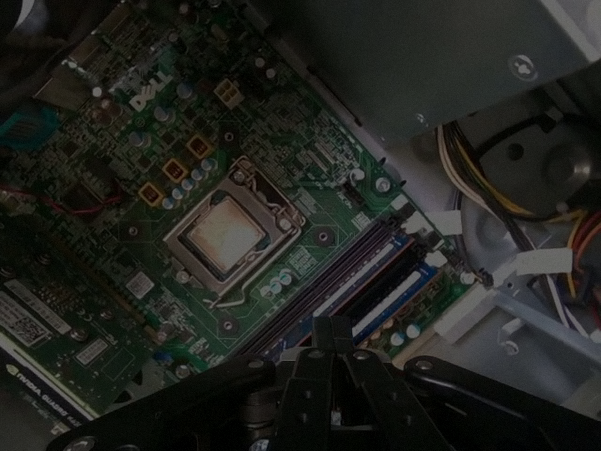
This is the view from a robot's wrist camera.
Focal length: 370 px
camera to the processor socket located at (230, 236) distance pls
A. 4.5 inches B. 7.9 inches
B.
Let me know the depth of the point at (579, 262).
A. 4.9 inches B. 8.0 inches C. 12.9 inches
B.
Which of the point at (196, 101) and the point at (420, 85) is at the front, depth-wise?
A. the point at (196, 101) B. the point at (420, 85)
B.
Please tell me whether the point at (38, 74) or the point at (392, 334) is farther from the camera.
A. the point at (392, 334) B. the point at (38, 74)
A.
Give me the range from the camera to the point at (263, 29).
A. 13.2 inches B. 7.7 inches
B.
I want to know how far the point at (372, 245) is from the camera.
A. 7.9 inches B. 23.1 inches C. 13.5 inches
A.
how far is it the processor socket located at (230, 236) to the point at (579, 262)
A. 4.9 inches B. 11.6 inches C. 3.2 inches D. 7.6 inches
D.
